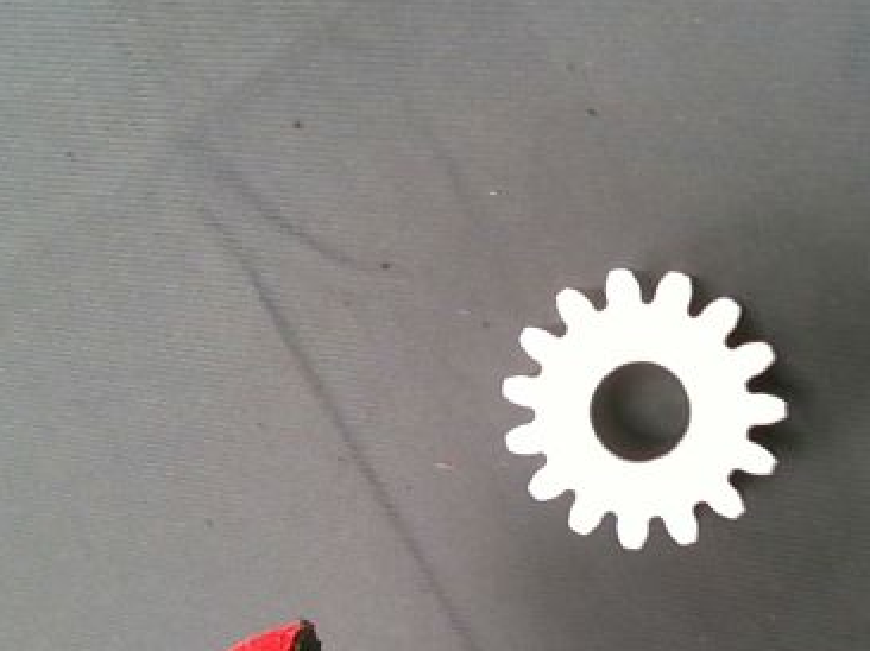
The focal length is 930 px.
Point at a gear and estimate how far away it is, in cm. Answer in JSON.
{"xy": [623, 333], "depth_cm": 13.2}
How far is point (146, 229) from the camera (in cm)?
16.8
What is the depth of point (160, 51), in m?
0.161
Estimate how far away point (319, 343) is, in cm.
16.5
